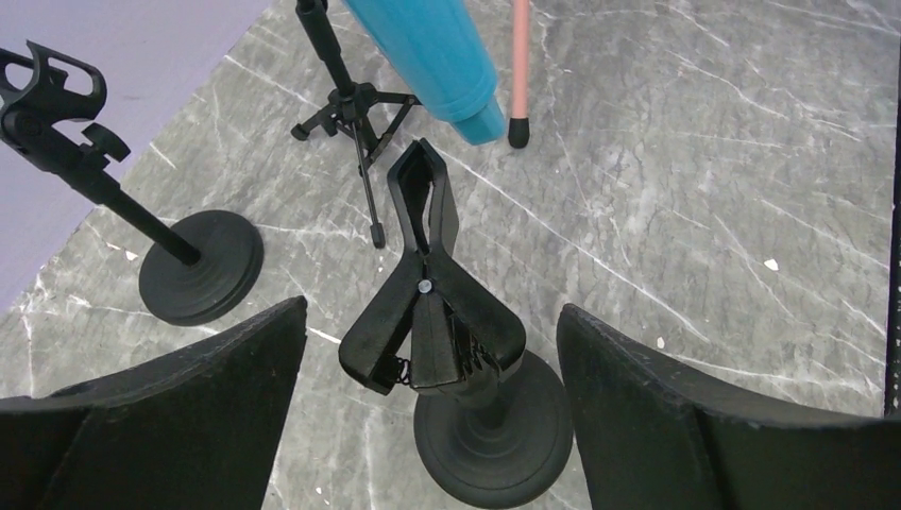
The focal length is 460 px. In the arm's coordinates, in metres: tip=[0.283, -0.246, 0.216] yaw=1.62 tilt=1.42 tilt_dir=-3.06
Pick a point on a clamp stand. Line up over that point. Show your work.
Clamp stand: at (492, 422)
Where the gripper would land: (430, 311)
Gap right in the image ≈ 0.001 m
Gap up in the image ≈ 0.000 m
Image right, in the arm's axes = (cos(yaw), sin(yaw)) = (cos(1.62), sin(1.62)) = (-0.049, 0.999)
Image up, in the arm's axes = (-sin(yaw), cos(yaw)) = (-0.999, -0.049)
Move = gap right · image right + gap up · image up = 0.001 · (-0.049, 0.999) + 0.000 · (-0.999, -0.049) = (0.000, 0.001) m
Target = tip + move = (0.283, -0.246) + (0.000, 0.001) = (0.283, -0.245) m
Length of the move = √(0.000² + 0.001²) = 0.001 m
Lined up to begin with (within 0.02 m)? 0.001 < 0.02, so yes
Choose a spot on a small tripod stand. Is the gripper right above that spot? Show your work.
Small tripod stand: at (342, 117)
Where the gripper would land: (430, 311)
Gap right in the image ≈ -0.110 m
Gap up in the image ≈ 0.237 m
Image right, in the arm's axes = (cos(yaw), sin(yaw)) = (cos(1.62), sin(1.62)) = (-0.049, 0.999)
Image up, in the arm's axes = (-sin(yaw), cos(yaw)) = (-0.999, -0.049)
Move = gap right · image right + gap up · image up = -0.110 · (-0.049, 0.999) + 0.237 · (-0.999, -0.049) = (-0.231, -0.122) m
Target = tip + move = (0.283, -0.246) + (-0.231, -0.122) = (0.052, -0.368) m
Length of the move = √((-0.231)² + (-0.122)²) = 0.261 m
Lined up (within 0.02 m)? 0.261 ≥ 0.02, so no
